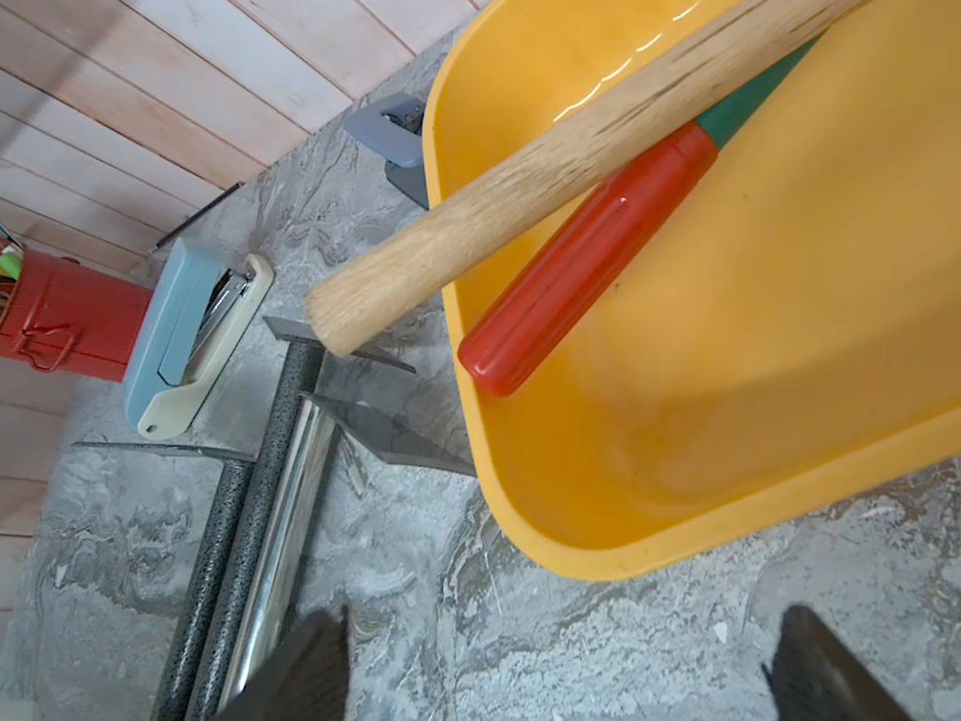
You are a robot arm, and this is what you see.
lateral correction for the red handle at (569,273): Right 0.1 centimetres
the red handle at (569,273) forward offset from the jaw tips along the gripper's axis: 12.9 centimetres
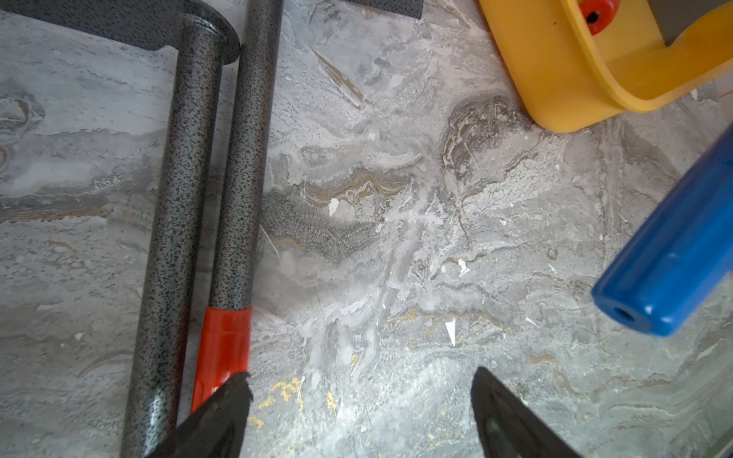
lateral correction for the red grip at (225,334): Left 7.2 centimetres
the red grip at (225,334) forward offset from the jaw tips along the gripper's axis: 3.8 centimetres
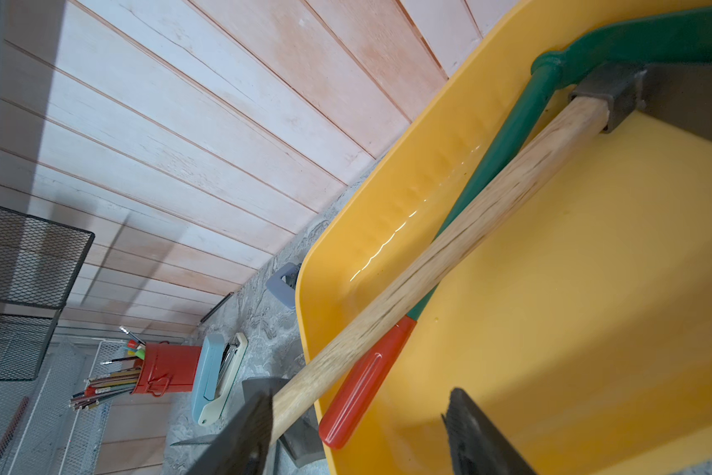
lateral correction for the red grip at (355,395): Left 0.5 centimetres
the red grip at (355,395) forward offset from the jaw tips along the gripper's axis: 8.3 centimetres
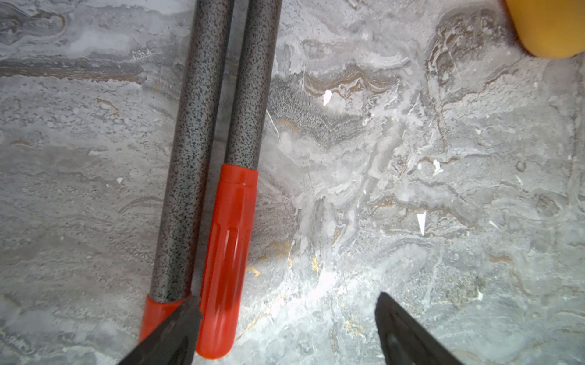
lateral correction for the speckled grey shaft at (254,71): Left 2.1 centimetres
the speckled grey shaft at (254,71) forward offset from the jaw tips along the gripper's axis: 8.2 centimetres
